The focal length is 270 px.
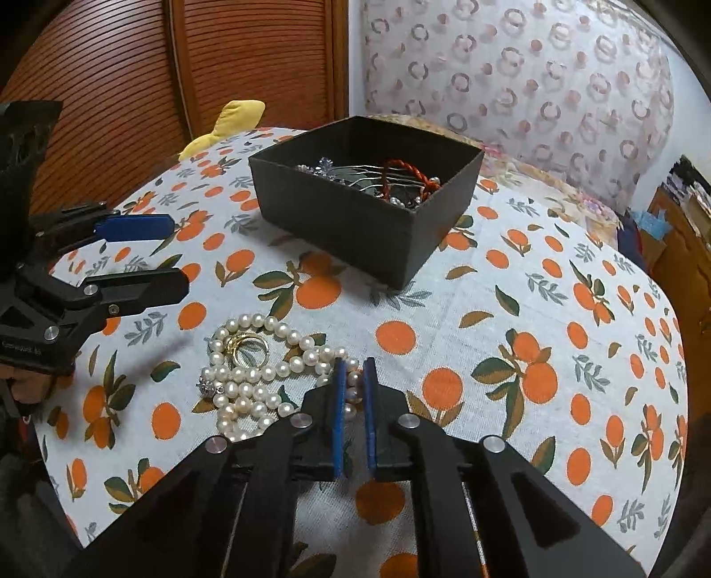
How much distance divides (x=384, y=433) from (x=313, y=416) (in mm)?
24

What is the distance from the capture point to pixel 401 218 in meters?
0.120

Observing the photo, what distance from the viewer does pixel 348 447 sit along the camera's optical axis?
4.29 inches

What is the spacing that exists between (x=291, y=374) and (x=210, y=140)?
0.575 m

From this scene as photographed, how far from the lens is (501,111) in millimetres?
1334

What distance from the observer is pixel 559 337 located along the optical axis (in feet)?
0.456

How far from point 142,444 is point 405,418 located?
13.9cm

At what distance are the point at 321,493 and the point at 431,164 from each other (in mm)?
242

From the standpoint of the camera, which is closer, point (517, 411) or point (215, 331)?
point (517, 411)

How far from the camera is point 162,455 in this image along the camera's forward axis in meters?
0.098

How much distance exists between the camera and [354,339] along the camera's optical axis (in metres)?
0.142

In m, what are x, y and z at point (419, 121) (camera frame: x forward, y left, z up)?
(1.125, -0.328, 0.888)

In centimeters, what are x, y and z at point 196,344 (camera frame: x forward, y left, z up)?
(13.9, 9.2, -2.6)

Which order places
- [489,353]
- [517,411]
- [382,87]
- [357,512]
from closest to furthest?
1. [357,512]
2. [517,411]
3. [489,353]
4. [382,87]

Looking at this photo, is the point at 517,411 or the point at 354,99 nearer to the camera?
the point at 517,411

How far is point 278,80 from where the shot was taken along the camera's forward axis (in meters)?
0.766

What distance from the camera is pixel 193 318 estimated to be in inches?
5.92

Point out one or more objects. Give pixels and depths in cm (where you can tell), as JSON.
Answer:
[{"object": "slatted wooden door", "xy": [133, 80]}, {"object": "black open box", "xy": [356, 214], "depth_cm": 13.8}]
